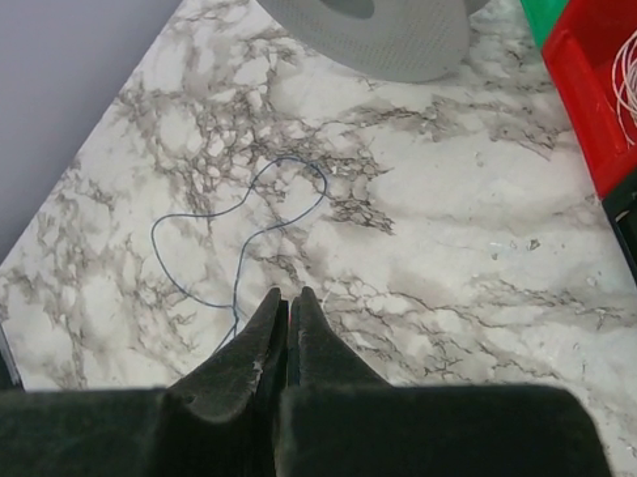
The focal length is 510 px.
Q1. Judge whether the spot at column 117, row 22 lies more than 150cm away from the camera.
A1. no

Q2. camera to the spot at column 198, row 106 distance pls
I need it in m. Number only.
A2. 0.616

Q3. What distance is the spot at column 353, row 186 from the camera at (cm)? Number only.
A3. 43.1

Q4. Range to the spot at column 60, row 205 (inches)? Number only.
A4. 28.4

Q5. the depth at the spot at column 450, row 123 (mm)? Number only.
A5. 401

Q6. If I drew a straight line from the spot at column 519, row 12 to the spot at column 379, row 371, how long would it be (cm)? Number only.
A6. 30.1

